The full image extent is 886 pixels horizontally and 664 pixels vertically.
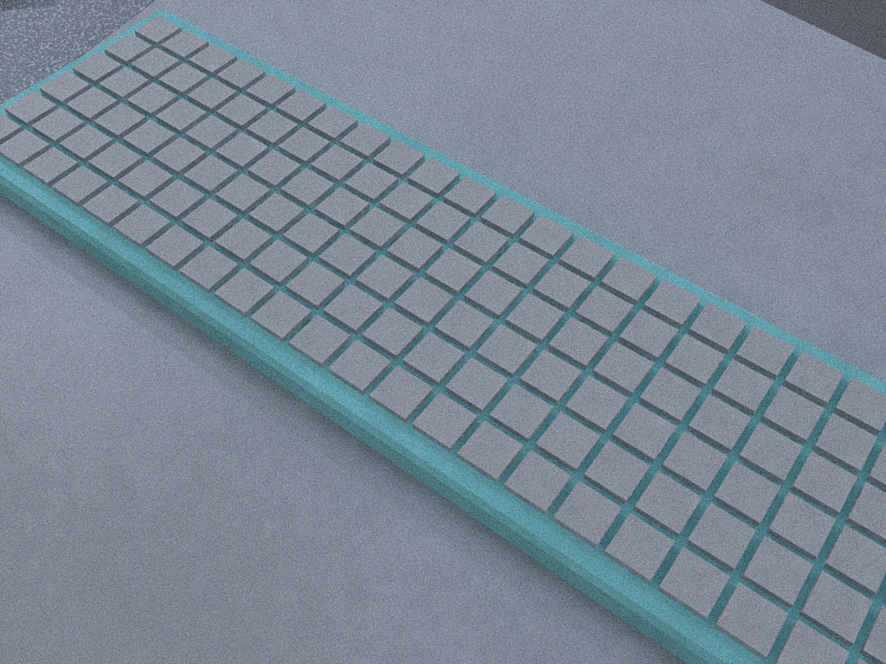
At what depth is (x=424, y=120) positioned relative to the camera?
1.377 ft

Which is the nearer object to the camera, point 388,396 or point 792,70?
point 388,396

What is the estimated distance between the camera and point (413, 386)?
0.31 meters

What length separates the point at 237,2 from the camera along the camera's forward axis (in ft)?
1.56

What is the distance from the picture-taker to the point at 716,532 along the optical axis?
0.906 feet

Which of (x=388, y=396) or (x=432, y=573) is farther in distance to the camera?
(x=388, y=396)

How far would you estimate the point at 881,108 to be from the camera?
43.2 cm

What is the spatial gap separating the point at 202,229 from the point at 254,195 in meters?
0.03

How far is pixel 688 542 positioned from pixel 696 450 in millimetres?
33

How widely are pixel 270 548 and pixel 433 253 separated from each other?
12.9 cm

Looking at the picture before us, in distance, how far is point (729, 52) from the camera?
45.8cm

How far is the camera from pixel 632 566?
26.9cm

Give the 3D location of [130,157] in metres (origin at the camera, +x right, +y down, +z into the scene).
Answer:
(-0.134, -0.075, 0.375)

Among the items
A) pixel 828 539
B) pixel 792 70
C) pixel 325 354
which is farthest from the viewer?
pixel 792 70

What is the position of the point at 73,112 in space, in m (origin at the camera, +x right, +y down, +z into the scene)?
(-0.168, -0.100, 0.397)

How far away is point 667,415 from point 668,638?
7.6 cm

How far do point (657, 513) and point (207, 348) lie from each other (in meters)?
0.18

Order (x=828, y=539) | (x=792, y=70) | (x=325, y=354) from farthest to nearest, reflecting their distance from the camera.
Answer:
(x=792, y=70) → (x=325, y=354) → (x=828, y=539)

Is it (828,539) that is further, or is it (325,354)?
(325,354)

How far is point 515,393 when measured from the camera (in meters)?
0.31

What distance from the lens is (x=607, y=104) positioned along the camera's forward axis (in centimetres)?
43.0

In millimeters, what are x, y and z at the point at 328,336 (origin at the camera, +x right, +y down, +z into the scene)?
(-42, 2, 320)

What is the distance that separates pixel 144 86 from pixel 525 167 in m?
0.18
